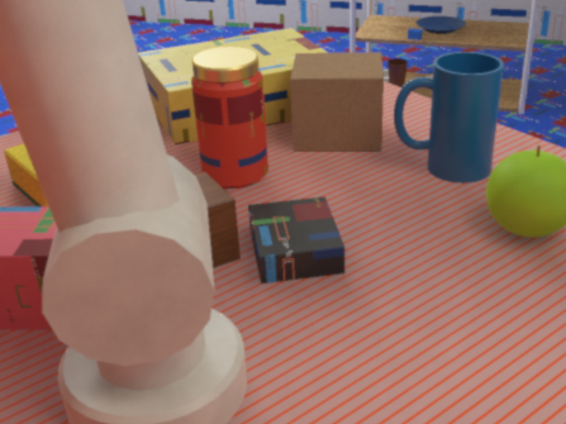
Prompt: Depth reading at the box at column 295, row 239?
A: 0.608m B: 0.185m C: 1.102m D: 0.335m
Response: A

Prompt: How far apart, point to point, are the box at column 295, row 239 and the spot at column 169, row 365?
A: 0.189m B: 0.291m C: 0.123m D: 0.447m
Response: A

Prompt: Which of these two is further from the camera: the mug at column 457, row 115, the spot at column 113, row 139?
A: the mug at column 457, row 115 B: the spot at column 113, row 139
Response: A

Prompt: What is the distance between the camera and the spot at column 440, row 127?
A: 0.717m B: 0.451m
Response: A

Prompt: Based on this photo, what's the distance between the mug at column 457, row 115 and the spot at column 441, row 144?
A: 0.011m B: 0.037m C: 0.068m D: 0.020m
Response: B

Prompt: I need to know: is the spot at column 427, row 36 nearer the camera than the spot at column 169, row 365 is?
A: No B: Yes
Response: A

